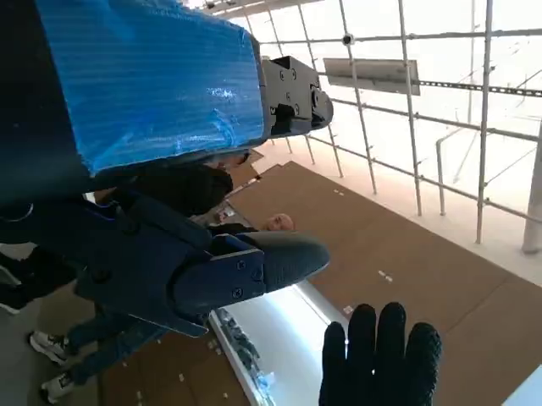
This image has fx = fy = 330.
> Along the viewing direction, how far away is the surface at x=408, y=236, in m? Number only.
2.28
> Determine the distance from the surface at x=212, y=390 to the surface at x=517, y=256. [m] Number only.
2.32
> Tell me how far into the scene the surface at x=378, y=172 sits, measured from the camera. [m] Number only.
3.81
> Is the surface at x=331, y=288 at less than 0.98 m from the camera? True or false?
false
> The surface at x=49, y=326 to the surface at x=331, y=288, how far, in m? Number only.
1.82
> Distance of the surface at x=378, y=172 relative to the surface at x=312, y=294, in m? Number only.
2.07
